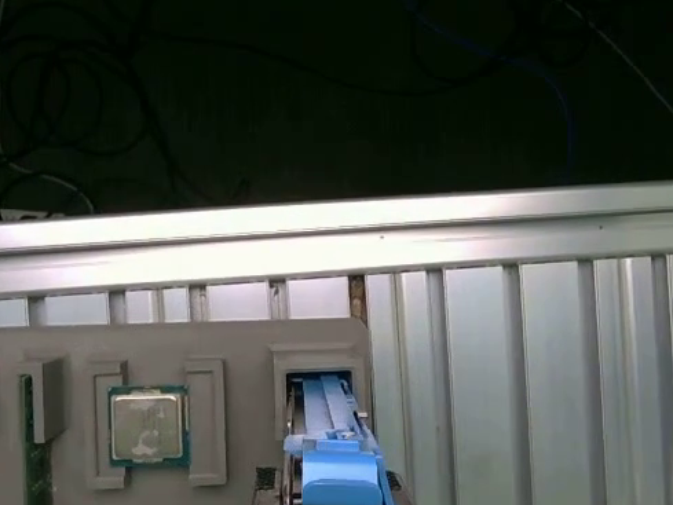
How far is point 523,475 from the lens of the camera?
0.283 metres

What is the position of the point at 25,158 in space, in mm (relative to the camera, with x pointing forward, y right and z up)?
(1066, -627, 189)

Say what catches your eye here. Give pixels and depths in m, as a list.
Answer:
- processor (149, 427): 0.243 m
- table (525, 358): 0.286 m
- disk (344, 474): 0.122 m
- grey tray (0, 358): 0.247 m

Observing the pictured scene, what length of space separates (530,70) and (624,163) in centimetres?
27.8

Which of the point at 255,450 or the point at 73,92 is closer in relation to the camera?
the point at 255,450

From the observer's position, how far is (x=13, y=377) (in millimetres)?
247

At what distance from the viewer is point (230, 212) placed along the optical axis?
0.891 feet

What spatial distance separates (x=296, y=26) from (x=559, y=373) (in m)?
1.008

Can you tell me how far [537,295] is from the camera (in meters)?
0.288

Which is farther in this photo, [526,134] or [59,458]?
[526,134]

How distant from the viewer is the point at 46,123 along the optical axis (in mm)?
1072

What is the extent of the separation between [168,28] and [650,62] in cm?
100.7

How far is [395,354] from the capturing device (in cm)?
27.8

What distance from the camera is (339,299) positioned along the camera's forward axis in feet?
0.906

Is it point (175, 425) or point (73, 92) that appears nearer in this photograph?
point (175, 425)

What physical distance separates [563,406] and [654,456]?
0.187 ft

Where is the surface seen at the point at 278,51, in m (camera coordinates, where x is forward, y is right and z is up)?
(1.121, -0.119, 0.407)

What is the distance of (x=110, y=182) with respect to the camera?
1.078 meters
